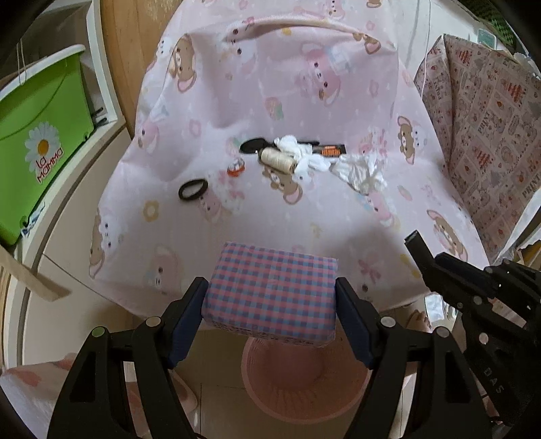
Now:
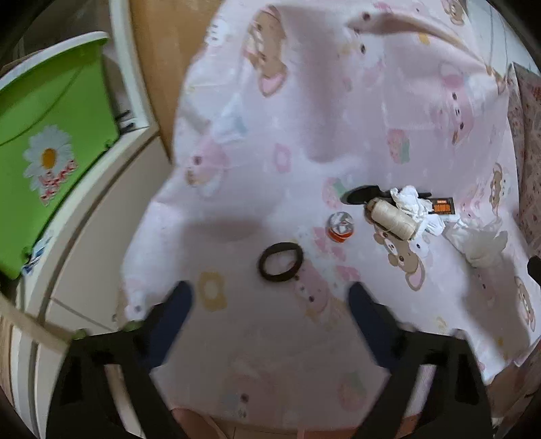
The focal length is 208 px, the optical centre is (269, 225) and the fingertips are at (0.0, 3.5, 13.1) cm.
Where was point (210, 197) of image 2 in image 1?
[151, 153]
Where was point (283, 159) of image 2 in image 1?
[196, 129]
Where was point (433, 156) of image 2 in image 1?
[306, 111]
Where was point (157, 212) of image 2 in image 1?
[121, 168]
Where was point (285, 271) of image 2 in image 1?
[194, 194]
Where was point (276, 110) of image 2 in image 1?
[190, 99]
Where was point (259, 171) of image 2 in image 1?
[179, 136]
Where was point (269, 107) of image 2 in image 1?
[185, 98]
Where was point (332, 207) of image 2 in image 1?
[233, 157]
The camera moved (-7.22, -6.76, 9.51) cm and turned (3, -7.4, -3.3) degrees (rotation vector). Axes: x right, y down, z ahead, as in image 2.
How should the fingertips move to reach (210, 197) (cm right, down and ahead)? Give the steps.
In image 1: (151, 153)
Lens distortion: too large to triangulate
Depth by eye ≈ 15.7 cm
Right of the camera ≈ -4.6 cm
Down from the camera ≈ -2.2 cm
Offset = (right, down, depth) − fingertips = (-4.6, -2.2, 15.7) − (0.0, 3.5, 13.1) = (-4.6, -5.7, 2.6) cm
If I closed now, would that point be between the fingertips? no
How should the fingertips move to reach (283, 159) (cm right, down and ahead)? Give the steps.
In image 1: (196, 129)
Lens distortion: too large to triangulate
Depth by eye ≈ 17.5 cm
Right of the camera ≈ 1.3 cm
Down from the camera ≈ -5.7 cm
Offset = (right, down, depth) − fingertips = (1.3, -5.7, 17.5) − (0.0, 3.5, 13.1) = (1.3, -9.2, 4.4) cm
If I closed now, would that point be between the fingertips? no
